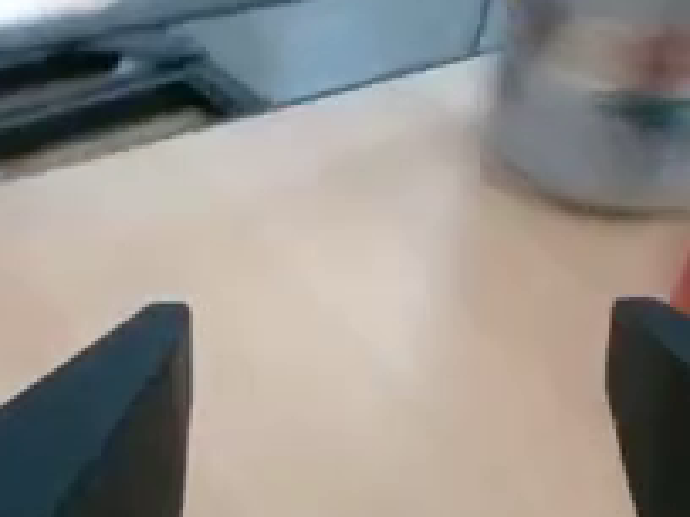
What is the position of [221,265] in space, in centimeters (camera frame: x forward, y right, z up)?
(22.0, -2.5, -0.1)

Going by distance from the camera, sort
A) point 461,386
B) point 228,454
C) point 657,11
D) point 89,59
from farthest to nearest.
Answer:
1. point 89,59
2. point 657,11
3. point 461,386
4. point 228,454

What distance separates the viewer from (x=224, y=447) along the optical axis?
0.596 feet

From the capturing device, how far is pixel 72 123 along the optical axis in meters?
0.52

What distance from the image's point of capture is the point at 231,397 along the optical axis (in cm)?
19.1

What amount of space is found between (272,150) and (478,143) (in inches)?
2.09

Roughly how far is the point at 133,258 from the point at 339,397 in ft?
0.17

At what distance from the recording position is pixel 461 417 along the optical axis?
0.20 metres

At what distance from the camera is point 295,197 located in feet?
0.80

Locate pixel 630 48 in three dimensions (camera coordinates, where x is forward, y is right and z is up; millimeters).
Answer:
(231, 60, 45)

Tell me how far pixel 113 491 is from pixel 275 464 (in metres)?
0.10

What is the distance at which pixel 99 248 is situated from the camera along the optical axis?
218 millimetres

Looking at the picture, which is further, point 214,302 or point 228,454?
point 214,302

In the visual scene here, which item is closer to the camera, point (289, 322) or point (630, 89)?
point (289, 322)

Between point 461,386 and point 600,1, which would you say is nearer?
point 461,386

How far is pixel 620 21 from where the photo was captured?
229mm

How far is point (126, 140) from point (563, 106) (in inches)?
12.61

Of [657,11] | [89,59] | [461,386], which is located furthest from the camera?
[89,59]

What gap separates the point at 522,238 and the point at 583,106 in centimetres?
3.2

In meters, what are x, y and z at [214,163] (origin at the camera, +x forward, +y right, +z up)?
(0.251, -0.030, 0.022)

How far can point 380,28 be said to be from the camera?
2.62m

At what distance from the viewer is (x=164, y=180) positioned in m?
0.24

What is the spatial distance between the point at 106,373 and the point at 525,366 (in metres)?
0.13
